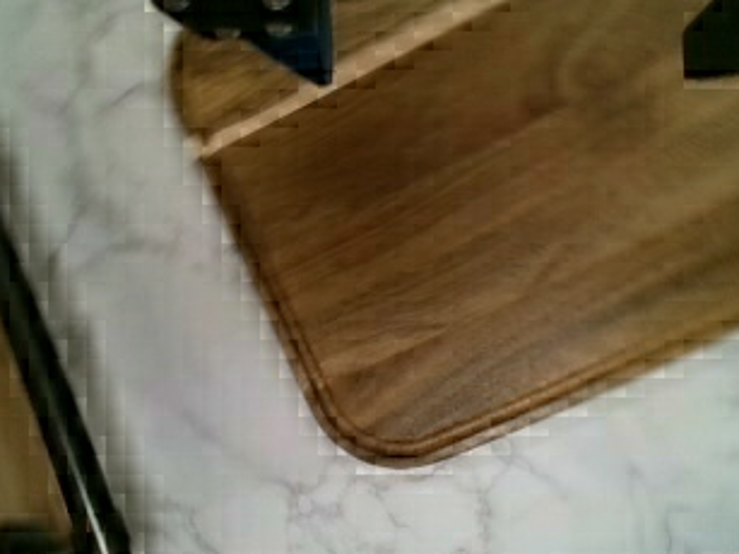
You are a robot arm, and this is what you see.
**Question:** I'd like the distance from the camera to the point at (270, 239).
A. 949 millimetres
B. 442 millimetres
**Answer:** B.

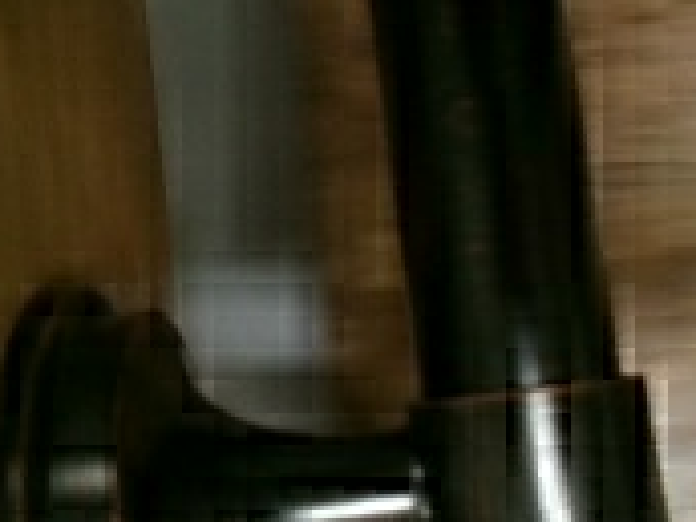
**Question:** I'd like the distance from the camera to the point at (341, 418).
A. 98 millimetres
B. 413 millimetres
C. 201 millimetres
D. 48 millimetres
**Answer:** C.

